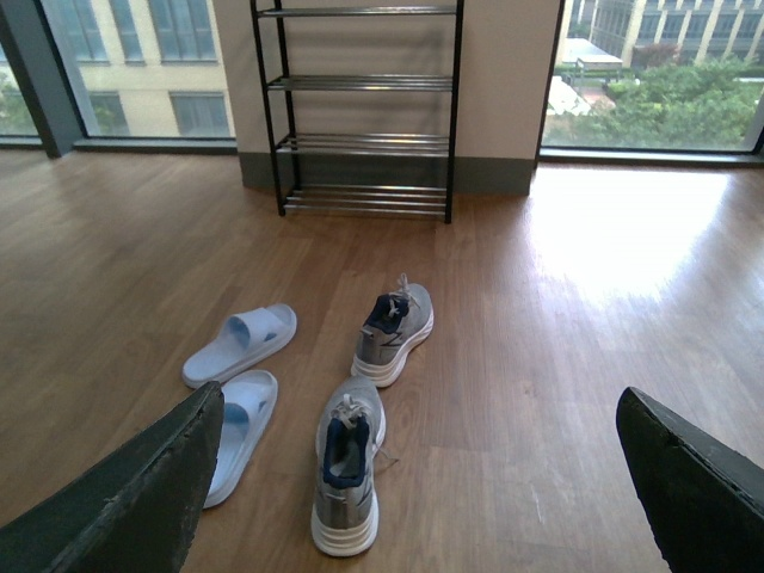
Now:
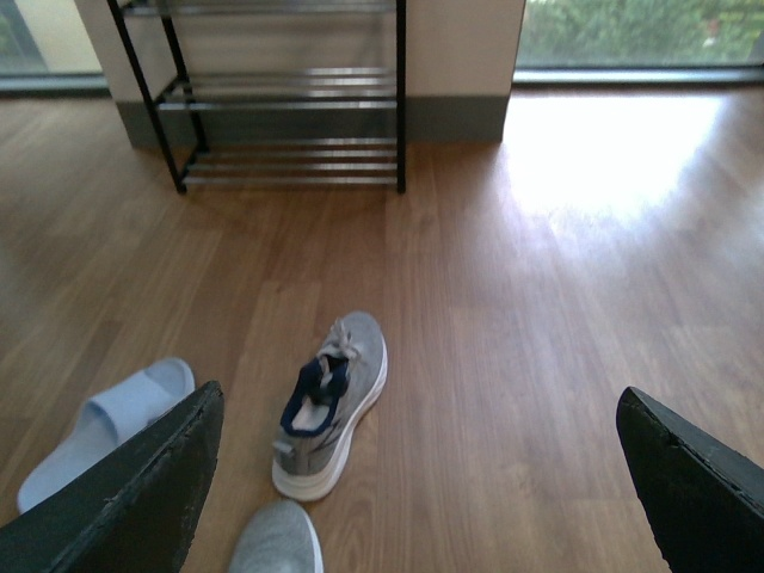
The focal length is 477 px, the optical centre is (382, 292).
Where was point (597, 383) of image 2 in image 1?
hidden
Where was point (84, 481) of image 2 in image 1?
on the gripper
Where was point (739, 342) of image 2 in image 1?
out of view
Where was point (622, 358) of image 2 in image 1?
hidden
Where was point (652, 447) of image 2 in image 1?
on the gripper
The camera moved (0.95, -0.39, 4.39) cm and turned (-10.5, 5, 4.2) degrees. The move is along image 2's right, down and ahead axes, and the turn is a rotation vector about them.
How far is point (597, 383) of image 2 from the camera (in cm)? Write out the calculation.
Match in image 1: hidden, so can't triangulate
Depth by eye ~ 66.5 cm
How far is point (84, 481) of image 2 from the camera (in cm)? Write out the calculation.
Match in image 1: it moves with the camera, so can't triangulate
Depth by eye ~ 6.9 cm
